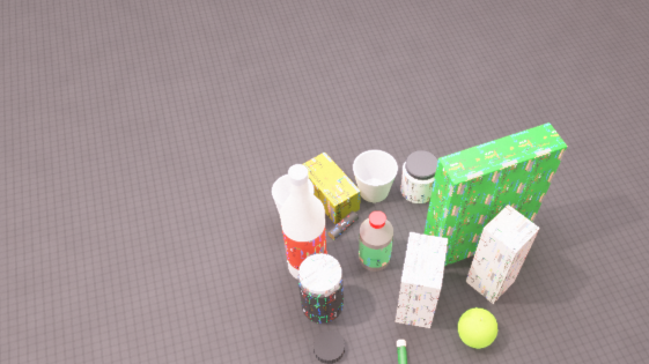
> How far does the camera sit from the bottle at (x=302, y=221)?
1.07 metres
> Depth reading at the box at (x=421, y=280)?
1.04 metres
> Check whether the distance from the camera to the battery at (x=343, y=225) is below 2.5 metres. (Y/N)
Y
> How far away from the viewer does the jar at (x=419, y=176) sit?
1.25 metres
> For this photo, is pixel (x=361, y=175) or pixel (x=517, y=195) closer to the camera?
Pixel (x=517, y=195)
